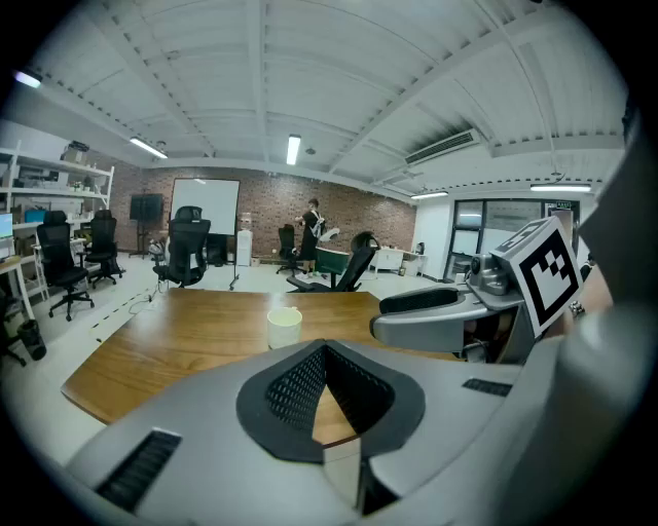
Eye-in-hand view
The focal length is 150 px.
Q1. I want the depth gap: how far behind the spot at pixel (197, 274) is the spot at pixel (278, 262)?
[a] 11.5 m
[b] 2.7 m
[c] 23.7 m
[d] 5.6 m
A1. b

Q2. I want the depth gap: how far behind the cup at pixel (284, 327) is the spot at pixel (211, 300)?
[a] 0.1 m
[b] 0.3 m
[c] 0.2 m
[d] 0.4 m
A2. c

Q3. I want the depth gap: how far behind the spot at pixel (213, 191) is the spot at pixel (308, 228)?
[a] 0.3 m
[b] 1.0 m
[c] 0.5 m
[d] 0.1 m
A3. b

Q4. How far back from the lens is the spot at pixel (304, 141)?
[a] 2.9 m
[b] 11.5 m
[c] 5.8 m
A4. a

